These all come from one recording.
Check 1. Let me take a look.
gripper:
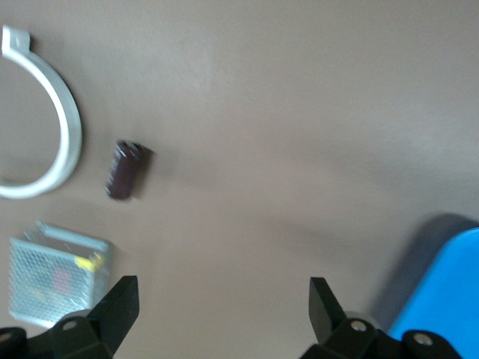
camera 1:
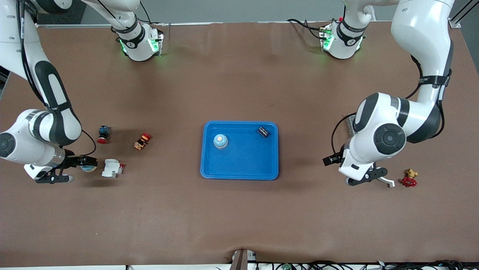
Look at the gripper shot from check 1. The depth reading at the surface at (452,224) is 30.8 centimeters.
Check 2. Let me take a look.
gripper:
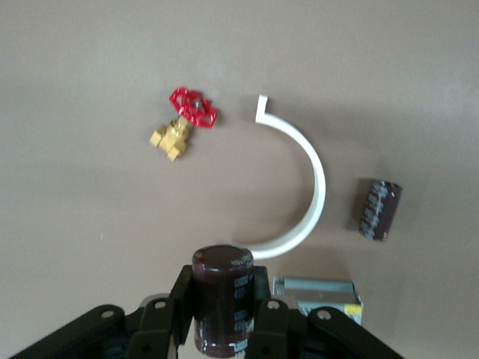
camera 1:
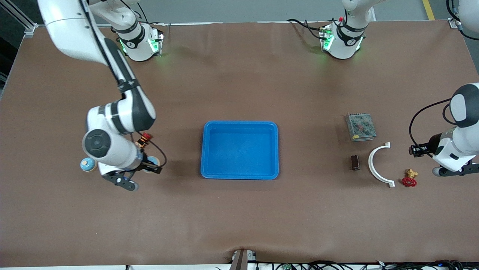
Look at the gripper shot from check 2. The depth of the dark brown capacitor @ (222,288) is 12.9 centimeters.
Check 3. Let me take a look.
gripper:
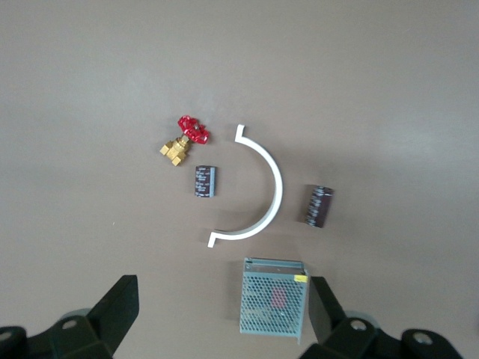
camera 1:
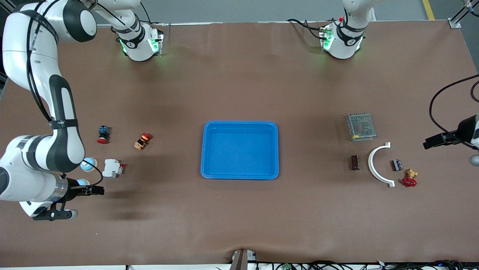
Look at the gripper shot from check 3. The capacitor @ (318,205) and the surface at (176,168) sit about 23.0 centimeters from each other.
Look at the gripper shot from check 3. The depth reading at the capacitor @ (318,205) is 44.1 centimeters.
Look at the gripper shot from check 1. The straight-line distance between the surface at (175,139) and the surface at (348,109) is 18.4 centimeters.
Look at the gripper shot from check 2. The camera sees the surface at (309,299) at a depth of 33.1 centimeters.
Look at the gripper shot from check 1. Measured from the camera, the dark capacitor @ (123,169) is 30.4 centimeters away.
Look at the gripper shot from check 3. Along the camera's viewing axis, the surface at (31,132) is 45.7 centimeters out.
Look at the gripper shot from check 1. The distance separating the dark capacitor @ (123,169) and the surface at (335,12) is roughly 26.0 centimeters.
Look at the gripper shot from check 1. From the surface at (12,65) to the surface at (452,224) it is 50.9 centimeters.
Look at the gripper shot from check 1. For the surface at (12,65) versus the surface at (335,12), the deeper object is the surface at (12,65).
